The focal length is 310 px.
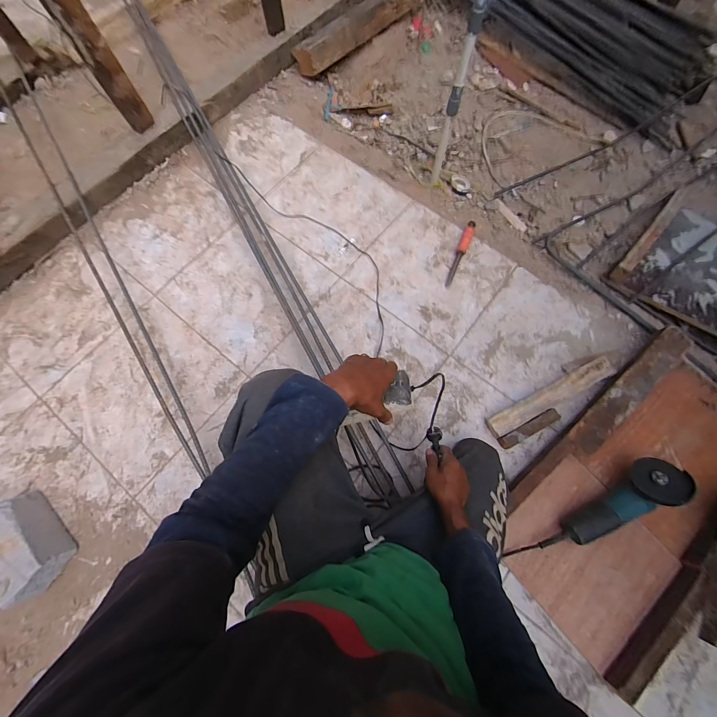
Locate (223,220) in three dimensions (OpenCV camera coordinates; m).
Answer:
(-0.447, -0.458, 1.018)

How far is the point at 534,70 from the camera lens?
1.308m

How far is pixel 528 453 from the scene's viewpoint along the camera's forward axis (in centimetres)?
77.4

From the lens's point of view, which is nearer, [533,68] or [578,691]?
[578,691]

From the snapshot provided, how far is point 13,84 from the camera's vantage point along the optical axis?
114.7 cm

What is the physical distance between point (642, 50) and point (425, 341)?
4.911 ft

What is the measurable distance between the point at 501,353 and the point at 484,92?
117.4cm

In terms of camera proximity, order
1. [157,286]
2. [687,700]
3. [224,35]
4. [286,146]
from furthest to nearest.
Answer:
[224,35] > [286,146] > [157,286] > [687,700]

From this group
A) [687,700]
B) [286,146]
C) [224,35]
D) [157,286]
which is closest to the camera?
[687,700]

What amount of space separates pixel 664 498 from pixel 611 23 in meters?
1.785

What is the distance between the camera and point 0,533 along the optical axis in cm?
65.9

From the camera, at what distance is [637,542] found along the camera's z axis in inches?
27.69

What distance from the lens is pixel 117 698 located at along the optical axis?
0.165m

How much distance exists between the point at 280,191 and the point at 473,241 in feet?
2.198

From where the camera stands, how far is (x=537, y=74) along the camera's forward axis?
51.37 inches

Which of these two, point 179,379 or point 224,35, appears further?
point 224,35

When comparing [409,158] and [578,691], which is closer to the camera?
[578,691]

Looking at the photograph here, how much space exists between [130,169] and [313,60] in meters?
0.769

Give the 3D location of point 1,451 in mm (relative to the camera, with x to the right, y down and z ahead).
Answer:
(-944, 247, 813)

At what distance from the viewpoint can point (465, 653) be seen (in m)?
0.403

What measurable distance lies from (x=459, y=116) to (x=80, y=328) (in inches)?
61.63

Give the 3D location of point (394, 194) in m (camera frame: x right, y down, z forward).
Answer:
(0.121, -0.553, 1.039)

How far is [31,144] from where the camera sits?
1.063 m
